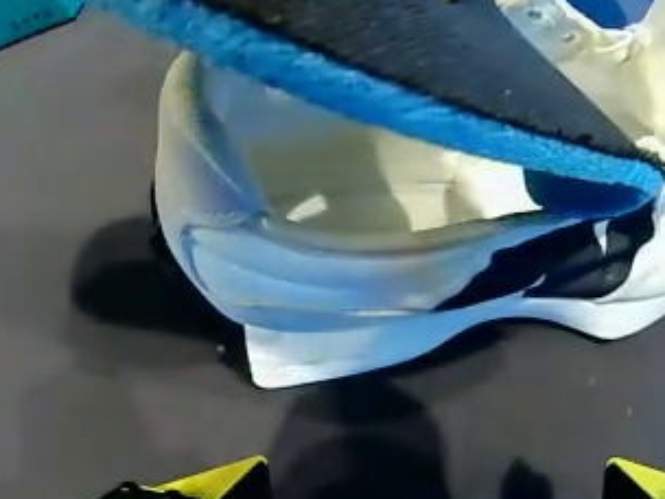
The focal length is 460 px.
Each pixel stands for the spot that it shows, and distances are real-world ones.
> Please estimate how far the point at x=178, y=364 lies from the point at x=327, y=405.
6.8 cm
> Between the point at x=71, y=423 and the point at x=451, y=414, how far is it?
17.2 cm
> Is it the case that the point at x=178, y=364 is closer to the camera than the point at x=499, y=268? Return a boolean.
false
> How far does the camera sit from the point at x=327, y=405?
17.9 cm
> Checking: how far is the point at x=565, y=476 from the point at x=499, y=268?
10.0 cm
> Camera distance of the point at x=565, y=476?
15.5 cm
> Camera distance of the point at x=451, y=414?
17.3 cm
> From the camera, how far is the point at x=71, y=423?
17.9 cm
